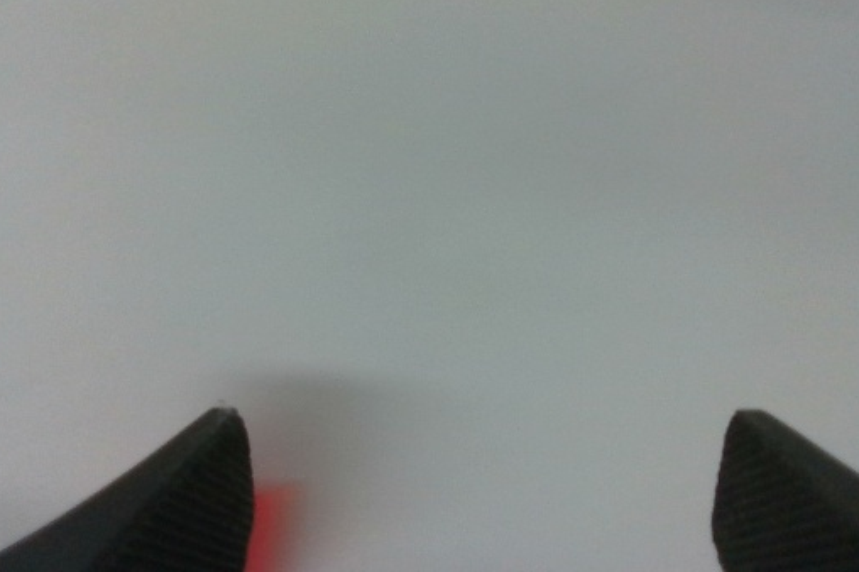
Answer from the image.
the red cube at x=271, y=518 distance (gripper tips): 22.0 centimeters.
